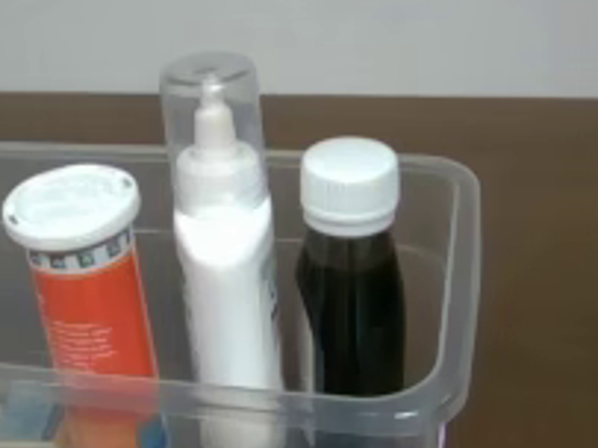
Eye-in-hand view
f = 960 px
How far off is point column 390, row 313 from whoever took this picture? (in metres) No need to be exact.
0.31 metres
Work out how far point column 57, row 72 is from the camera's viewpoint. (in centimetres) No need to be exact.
67 centimetres
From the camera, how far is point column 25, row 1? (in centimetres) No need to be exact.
64 centimetres
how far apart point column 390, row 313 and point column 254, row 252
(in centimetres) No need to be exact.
5 centimetres
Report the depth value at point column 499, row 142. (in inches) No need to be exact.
22 inches
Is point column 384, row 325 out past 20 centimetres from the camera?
yes
